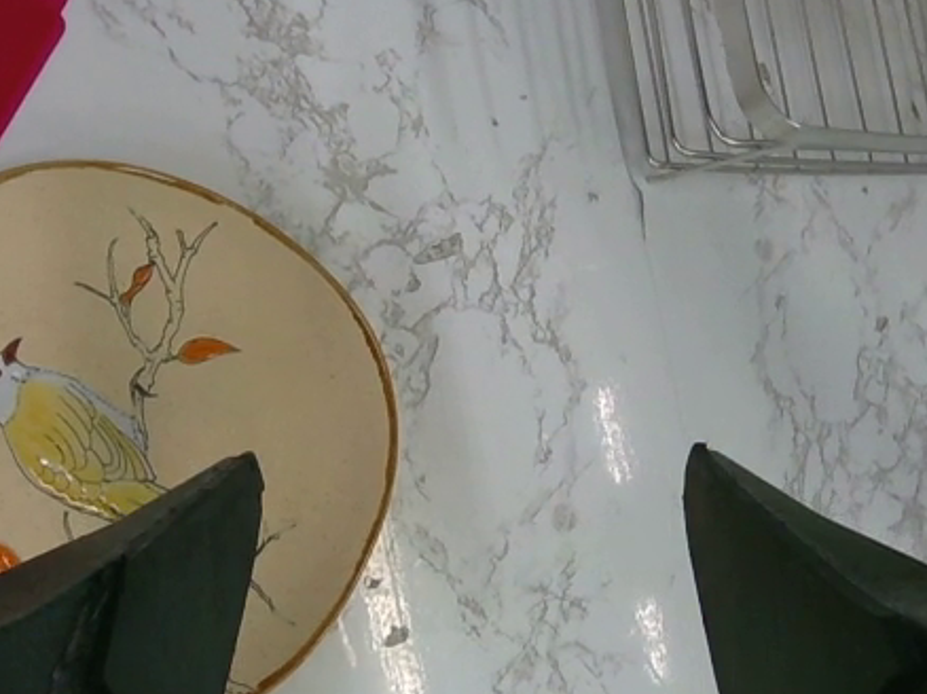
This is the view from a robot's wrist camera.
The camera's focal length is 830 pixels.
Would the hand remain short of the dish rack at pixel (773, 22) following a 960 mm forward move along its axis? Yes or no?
no
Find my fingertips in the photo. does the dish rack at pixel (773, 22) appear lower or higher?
The dish rack at pixel (773, 22) is higher in the photo.
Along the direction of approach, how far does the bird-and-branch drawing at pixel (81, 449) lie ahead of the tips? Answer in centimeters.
Roughly 8.4 cm.
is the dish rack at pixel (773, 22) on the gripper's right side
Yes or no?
yes
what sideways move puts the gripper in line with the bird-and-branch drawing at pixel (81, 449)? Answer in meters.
Estimate: 0.139 m to the left.
